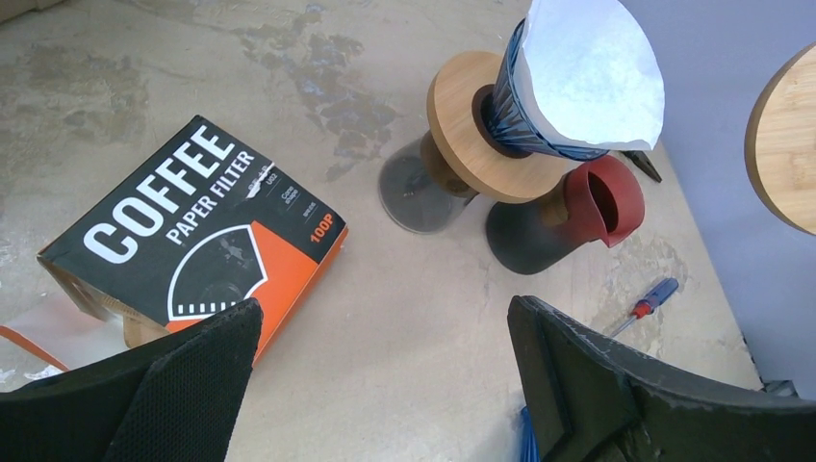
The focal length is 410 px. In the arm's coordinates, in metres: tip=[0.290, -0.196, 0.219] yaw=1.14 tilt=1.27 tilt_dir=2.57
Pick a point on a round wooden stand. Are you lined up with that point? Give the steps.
Round wooden stand: pixel (780, 135)
Spot straight below the gripper: (288, 358)
Offset right in the picture ≈ 0.204 m
Offset up in the picture ≈ 0.102 m
Picture right, in the arm's axes = (cos(yaw), sin(yaw)) = (cos(1.14), sin(1.14)) = (0.418, 0.909)
Picture up, in the arm's axes = (-sin(yaw), cos(yaw)) = (-0.909, 0.418)
Move = offset right * picture right + offset up * picture up = 0.204 * (0.418, 0.909) + 0.102 * (-0.909, 0.418) = (-0.007, 0.228) m
Goal = tip + move = (0.290, -0.196) + (-0.007, 0.228) = (0.283, 0.032) m
Distance to move = sqrt((-0.007)^2 + 0.228^2) = 0.228 m
Lined up (within 0.02 m)? 0.228 >= 0.02, so no
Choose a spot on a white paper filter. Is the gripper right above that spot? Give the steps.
White paper filter: pixel (587, 79)
Spot straight below the gripper: (288, 358)
Offset right in the picture ≈ 0.101 m
Offset up in the picture ≈ 0.127 m
Picture right, in the arm's axes = (cos(yaw), sin(yaw)) = (cos(1.14), sin(1.14)) = (0.418, 0.909)
Picture up, in the arm's axes = (-sin(yaw), cos(yaw)) = (-0.909, 0.418)
Move = offset right * picture right + offset up * picture up = 0.101 * (0.418, 0.909) + 0.127 * (-0.909, 0.418) = (-0.073, 0.145) m
Goal = tip + move = (0.290, -0.196) + (-0.073, 0.145) = (0.217, -0.051) m
Distance to move = sqrt((-0.073)^2 + 0.145^2) = 0.162 m
Lined up (within 0.02 m)? 0.162 >= 0.02, so no
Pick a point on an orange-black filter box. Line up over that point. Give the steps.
Orange-black filter box: pixel (208, 235)
Spot straight below the gripper: (288, 358)
Offset right in the picture ≈ -0.069 m
Offset up in the picture ≈ 0.067 m
Picture right, in the arm's axes = (cos(yaw), sin(yaw)) = (cos(1.14), sin(1.14)) = (0.418, 0.909)
Picture up, in the arm's axes = (-sin(yaw), cos(yaw)) = (-0.909, 0.418)
Move = offset right * picture right + offset up * picture up = -0.069 * (0.418, 0.909) + 0.067 * (-0.909, 0.418) = (-0.090, -0.035) m
Goal = tip + move = (0.290, -0.196) + (-0.090, -0.035) = (0.200, -0.231) m
Distance to move = sqrt((-0.090)^2 + (-0.035)^2) = 0.097 m
Lined up before the move (within 0.02 m)? 0.097 >= 0.02, so no
